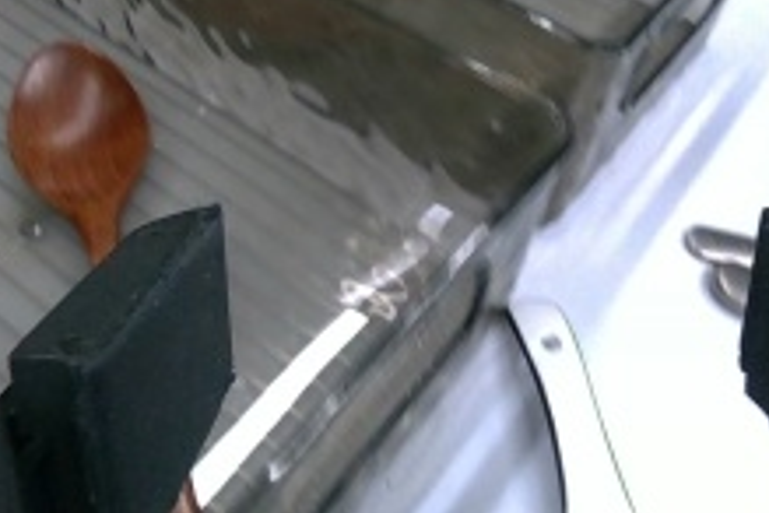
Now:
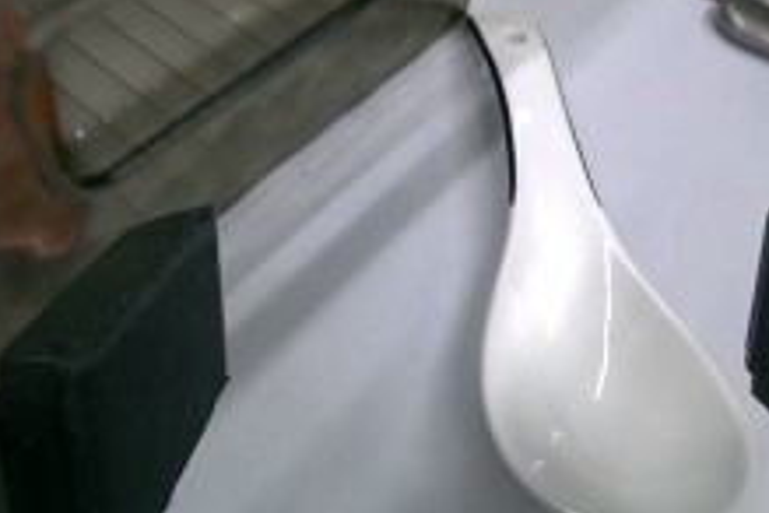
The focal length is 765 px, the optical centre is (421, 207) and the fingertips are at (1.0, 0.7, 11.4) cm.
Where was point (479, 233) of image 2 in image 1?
out of view
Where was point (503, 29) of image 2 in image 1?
[540, 332]
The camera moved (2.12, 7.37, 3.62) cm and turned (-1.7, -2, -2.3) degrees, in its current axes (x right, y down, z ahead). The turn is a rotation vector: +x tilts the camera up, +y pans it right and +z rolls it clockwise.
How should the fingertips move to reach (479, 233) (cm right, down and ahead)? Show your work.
Same point in image 1: out of view, so can't triangulate
Estimated depth ≈ 16.1 cm
Right of the camera = (x − centre x) × depth / focal length = (479 − 421) × 16.1 / 765 = 1.2 cm
Down from the camera = (y − centre y) × depth / focal length = (233 − 207) × 16.1 / 765 = 0.5 cm
From the fingertips = (right, down, depth) − fingertips = (1.2, 0.5, 16.1) − (1.0, 0.7, 11.4) = (0.2, -0.2, 4.7) cm
Between the fingers? no
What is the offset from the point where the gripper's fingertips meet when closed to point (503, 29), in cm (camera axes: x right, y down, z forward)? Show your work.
Same point in image 1: (540, 332)
Lens distortion: small
With the camera's turn undone = (540, 332) rotated by (1.7, 2, 2.3) degrees = (562, 315)
Shift in y = 315 − 29 = 286 px
Pixels from centre = 315 − 207 = 108 px
Depth = (focal length × move down − pixels from centre × move ahead) / shift = (765 × 7.37 − 108 × 3.62) / 286 = (5638.05 − 390.96) / 286 = 5247.09 / 286 = 18.3 cm
Right of the camera = (x − centre x) × depth / focal length = (503 − 421) × 18.3 / 765 = 2.0 cm
Down from the camera = (y − centre y) × depth / focal length = (29 − 207) × 18.3 / 765 = -4.3 cm
From the fingertips = (right, down, depth) − fingertips = (2.0, -4.3, 18.3) − (1.0, 0.7, 11.4) = (1.0, -5.0, 6.9) cm
Between the fingers? no
